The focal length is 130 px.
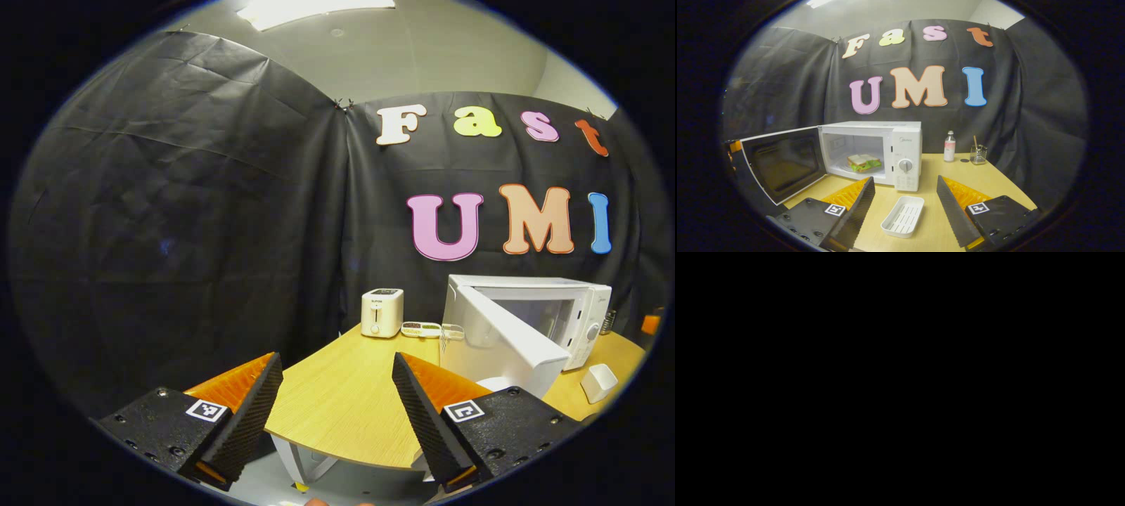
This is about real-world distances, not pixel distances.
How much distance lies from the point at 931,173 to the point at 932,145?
31.1 centimetres

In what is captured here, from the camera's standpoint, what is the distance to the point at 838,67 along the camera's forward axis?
0.94m

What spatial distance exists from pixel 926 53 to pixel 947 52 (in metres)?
0.16

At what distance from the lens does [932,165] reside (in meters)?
0.62

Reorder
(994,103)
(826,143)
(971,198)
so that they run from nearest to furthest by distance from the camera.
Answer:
(971,198)
(826,143)
(994,103)

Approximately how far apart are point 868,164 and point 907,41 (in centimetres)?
100.4

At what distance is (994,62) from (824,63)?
1.50 metres

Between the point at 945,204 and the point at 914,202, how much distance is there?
23.7 cm

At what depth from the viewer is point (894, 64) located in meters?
0.80

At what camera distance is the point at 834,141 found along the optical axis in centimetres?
53.7

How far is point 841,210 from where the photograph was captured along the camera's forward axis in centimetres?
6.2

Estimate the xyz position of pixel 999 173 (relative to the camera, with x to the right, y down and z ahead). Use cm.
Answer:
(46.7, 25.9, 40.2)

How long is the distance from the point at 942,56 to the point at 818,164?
3.393 ft

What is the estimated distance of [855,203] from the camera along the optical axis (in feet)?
0.26

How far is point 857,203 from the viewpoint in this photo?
80mm

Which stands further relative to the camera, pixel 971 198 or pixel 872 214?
pixel 872 214

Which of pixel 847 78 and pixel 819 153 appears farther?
pixel 847 78

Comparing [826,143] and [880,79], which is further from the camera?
[880,79]

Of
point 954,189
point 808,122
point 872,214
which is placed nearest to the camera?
point 954,189

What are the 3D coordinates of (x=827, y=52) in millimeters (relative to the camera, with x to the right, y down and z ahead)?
(-773, -866, 882)

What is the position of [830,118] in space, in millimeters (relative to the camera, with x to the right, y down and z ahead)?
(-647, -80, 988)

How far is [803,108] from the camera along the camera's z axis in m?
0.78

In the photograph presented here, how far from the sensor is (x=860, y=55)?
2.863 ft
